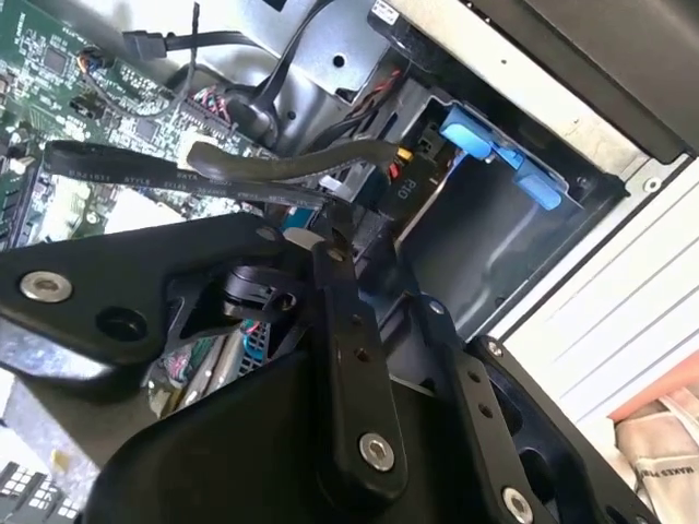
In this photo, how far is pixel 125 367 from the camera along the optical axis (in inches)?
2.46

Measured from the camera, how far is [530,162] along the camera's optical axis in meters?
0.143

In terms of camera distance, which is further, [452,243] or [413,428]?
[452,243]

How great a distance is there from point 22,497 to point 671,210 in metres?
0.509

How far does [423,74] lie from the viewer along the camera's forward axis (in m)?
0.156

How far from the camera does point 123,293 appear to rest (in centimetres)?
7.1

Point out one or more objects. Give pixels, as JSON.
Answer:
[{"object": "flat black disk wire", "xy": [163, 169]}]

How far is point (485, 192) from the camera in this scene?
0.221 m

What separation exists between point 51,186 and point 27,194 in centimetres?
1.7

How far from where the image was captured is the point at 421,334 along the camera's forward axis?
0.105m

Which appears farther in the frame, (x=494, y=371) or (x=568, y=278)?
(x=568, y=278)

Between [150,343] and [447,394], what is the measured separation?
0.055m

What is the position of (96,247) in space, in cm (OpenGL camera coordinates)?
(-4.5, 0.2, -7.7)

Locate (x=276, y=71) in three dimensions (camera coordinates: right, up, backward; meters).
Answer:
(-0.029, 0.078, -0.177)

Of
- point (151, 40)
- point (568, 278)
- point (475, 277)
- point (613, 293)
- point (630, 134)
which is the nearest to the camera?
point (630, 134)

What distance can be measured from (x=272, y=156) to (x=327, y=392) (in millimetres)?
227

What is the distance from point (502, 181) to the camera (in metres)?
0.212

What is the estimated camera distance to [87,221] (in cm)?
29.7
